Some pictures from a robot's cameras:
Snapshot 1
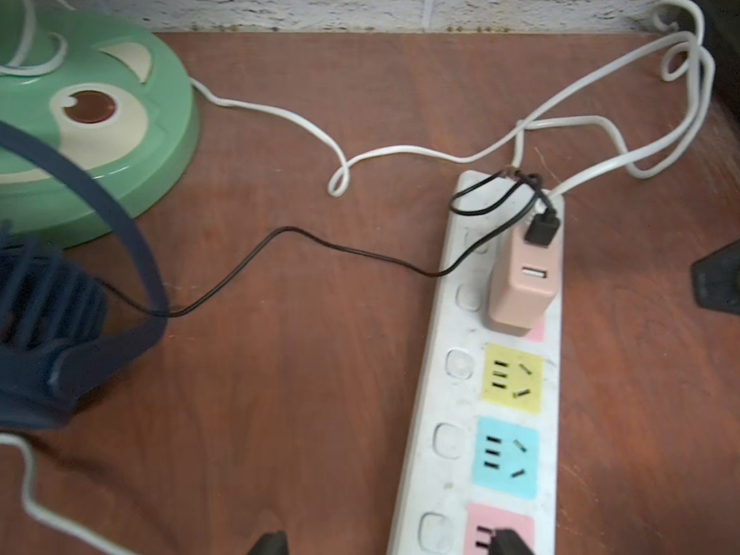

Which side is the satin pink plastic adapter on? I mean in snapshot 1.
right
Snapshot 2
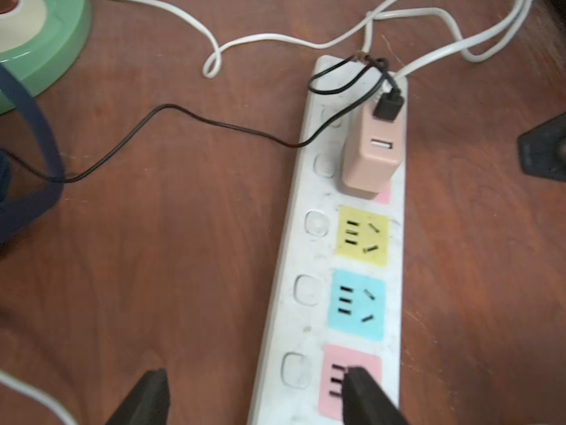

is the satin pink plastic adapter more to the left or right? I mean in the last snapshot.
right
